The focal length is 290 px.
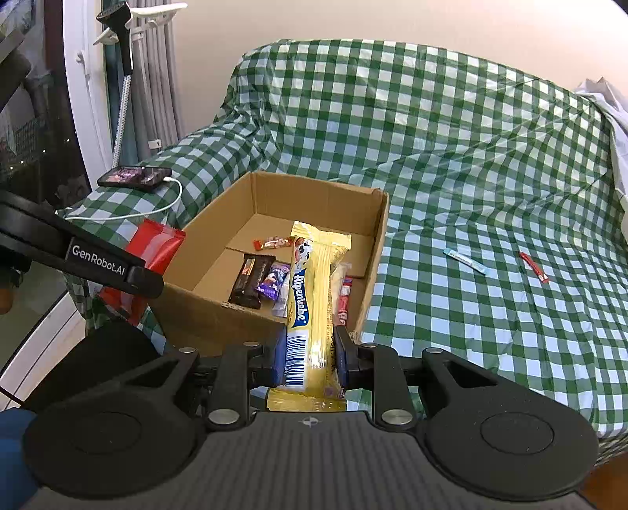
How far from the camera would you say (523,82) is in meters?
0.53

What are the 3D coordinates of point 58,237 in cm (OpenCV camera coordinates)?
(-11.9, -1.2, 10.1)

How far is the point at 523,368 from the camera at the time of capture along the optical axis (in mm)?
341

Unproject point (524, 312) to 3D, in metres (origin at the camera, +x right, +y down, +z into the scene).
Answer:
(0.391, 0.093, 0.430)

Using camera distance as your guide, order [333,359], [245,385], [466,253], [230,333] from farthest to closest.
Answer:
[466,253]
[230,333]
[333,359]
[245,385]

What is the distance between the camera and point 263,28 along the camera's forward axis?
0.74 metres

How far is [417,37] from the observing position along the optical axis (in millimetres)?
630

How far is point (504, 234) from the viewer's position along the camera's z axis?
618mm

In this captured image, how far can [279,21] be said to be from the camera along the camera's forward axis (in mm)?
711

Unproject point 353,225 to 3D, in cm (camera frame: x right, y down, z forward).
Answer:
(8.2, -7.1, 56.4)

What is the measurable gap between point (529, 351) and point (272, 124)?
81.1 centimetres

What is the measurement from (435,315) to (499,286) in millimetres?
175

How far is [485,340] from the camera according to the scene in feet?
1.29

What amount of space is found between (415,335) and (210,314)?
11.38 inches

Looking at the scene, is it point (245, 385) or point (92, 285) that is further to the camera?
point (92, 285)

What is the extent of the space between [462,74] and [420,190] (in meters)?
0.36

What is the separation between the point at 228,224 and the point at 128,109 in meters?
0.64

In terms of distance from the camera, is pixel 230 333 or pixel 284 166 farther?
pixel 284 166

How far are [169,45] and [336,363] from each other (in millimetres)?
1254

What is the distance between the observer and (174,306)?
32.6 centimetres

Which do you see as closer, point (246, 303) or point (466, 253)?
point (246, 303)

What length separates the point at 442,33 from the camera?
1.957 feet

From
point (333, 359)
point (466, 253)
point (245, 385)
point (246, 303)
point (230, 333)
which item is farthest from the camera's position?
point (466, 253)
